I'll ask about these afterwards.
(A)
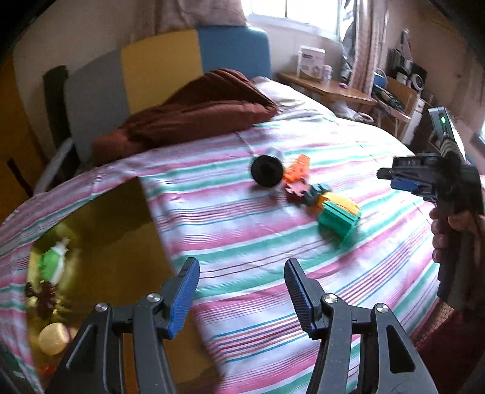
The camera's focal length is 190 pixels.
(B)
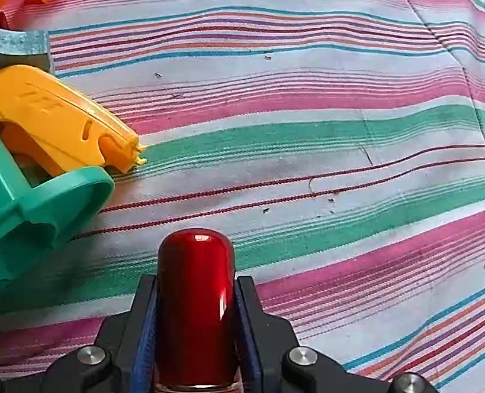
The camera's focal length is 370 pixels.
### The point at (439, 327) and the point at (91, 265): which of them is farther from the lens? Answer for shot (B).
The point at (439, 327).

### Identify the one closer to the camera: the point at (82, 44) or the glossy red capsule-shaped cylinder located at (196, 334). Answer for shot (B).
The closer one is the glossy red capsule-shaped cylinder located at (196, 334).

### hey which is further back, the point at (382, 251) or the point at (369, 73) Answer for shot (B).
It would be the point at (369, 73).

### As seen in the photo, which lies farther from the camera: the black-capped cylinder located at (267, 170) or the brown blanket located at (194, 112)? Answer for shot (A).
The brown blanket lies farther out.

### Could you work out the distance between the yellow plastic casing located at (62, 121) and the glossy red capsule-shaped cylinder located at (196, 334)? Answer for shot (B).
83 millimetres

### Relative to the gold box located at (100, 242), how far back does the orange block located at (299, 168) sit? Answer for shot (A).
Something like 72 millimetres.

